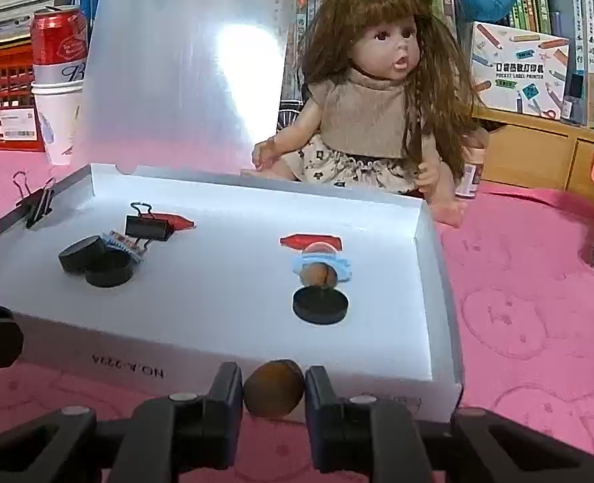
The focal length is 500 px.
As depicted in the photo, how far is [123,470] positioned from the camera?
2.56 inches

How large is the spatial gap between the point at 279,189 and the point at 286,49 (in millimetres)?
190

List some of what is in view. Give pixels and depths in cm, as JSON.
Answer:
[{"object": "small brown nut", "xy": [275, 389], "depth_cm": 14.5}, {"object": "tray", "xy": [438, 298], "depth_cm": 28.6}]

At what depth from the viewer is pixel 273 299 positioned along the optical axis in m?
0.309

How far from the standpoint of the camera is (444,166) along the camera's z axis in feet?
1.496

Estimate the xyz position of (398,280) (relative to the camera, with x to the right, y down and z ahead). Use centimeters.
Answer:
(7.1, 2.7, 34.2)

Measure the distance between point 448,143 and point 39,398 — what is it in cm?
40.8

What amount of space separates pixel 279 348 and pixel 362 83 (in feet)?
0.965

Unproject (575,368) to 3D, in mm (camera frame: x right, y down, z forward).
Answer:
(173, 76, 265)

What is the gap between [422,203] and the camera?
0.396 m

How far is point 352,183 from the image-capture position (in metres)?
0.498

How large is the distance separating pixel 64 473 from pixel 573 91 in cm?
59.9

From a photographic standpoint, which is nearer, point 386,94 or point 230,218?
point 230,218

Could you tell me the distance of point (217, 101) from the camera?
19.88 inches

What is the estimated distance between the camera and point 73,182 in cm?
40.2

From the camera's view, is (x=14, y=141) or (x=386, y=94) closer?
(x=386, y=94)

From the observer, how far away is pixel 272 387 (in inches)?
5.71

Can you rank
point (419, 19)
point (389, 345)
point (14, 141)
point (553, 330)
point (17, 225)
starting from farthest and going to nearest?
1. point (14, 141)
2. point (419, 19)
3. point (17, 225)
4. point (553, 330)
5. point (389, 345)
